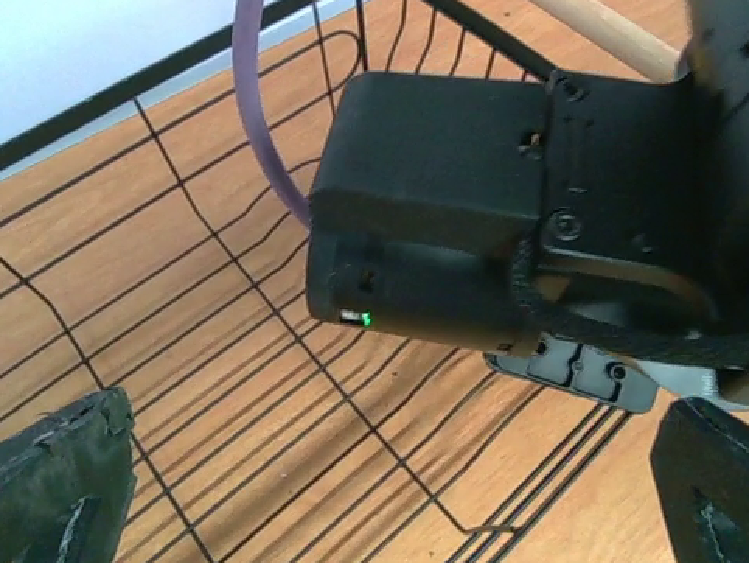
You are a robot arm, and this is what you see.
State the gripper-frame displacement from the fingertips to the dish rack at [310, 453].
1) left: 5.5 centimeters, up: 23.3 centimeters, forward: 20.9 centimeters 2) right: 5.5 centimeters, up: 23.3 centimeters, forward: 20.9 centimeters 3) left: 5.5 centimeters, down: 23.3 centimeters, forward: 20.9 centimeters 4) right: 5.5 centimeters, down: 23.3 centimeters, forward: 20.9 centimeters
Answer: 3
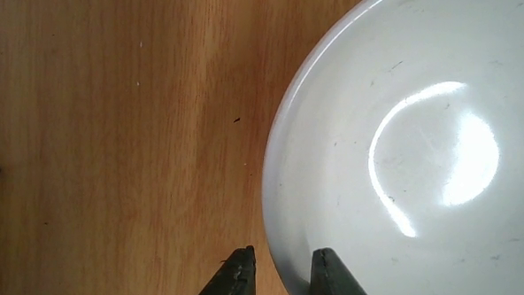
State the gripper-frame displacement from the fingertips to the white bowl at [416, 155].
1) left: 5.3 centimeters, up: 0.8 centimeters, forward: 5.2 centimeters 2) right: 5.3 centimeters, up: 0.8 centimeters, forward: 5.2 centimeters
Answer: 2
